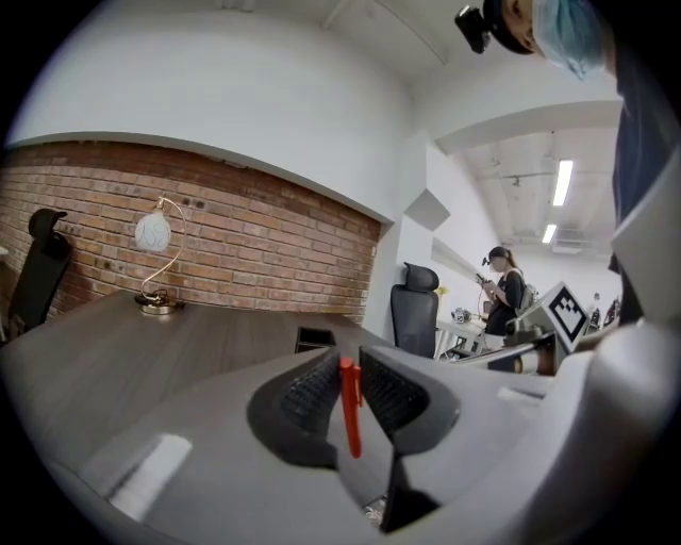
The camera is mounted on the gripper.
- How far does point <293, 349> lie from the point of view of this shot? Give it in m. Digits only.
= 0.461
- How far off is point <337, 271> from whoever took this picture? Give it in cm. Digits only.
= 94.5
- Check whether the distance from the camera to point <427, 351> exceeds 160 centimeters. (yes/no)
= no
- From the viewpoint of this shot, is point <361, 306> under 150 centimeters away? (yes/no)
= yes
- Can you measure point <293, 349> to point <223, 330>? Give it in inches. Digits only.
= 9.6
